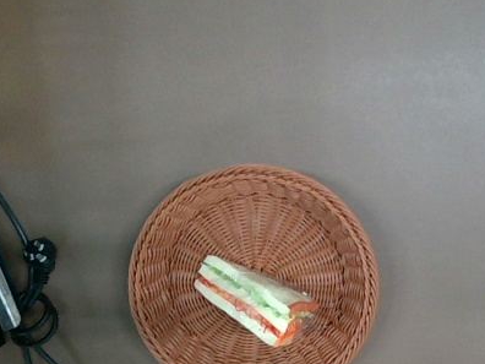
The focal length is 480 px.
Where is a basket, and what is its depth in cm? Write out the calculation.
Location: (178, 242)
Endpoints: (129, 284), (377, 284)
Apparent size = 377 - 129 = 248 px
Physical size ~ 29.5 cm
Distance = focal length * physical size / apparent size = 480 * 29.5 / 248 = 57.1 cm
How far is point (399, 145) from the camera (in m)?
0.587
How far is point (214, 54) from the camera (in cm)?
55.7
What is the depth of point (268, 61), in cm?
56.1
